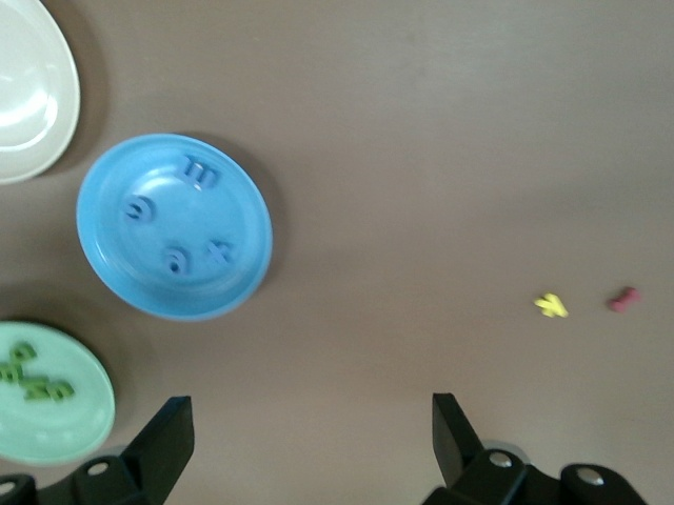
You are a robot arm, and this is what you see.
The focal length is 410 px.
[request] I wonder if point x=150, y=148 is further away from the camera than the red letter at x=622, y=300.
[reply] no
